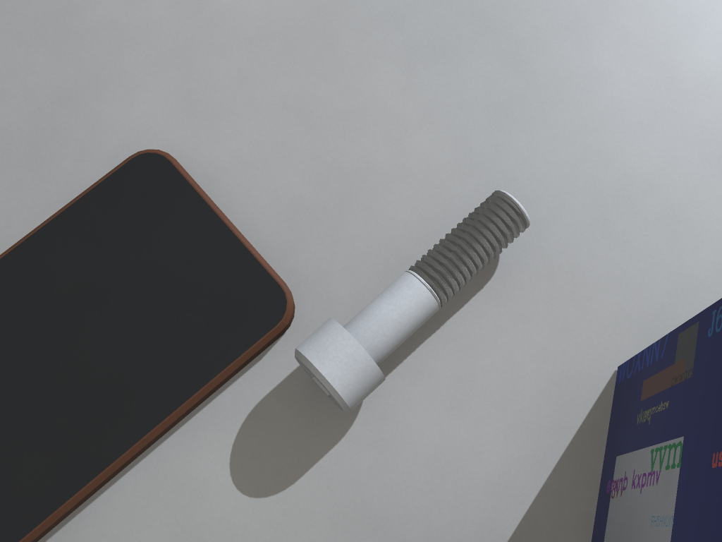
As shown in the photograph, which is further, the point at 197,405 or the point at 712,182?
the point at 712,182

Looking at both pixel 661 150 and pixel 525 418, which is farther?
pixel 661 150

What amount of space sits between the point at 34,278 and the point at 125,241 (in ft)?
0.098

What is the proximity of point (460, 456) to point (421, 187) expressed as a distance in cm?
8.8

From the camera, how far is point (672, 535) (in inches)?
7.34

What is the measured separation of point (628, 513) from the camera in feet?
0.729

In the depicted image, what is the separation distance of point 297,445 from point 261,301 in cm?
4.5

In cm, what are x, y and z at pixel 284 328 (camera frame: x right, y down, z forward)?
(-2.4, 1.8, 26.7)

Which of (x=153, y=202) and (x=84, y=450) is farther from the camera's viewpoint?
(x=153, y=202)

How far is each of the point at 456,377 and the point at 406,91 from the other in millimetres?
100

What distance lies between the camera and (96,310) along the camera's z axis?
0.266 m

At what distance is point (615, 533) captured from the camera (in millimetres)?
230

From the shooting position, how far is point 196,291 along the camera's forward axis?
26.8 cm

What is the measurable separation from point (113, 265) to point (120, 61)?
0.077m

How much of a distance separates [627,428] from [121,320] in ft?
0.500

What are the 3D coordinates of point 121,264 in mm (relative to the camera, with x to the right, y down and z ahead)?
(-75, -2, 271)

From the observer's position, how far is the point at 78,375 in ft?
0.855

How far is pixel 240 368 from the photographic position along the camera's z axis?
265 millimetres

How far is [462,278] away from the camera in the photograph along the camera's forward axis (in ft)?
0.853

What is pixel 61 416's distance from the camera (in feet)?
0.844

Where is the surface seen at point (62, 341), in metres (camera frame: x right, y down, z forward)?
(-0.091, 0.021, 0.264)
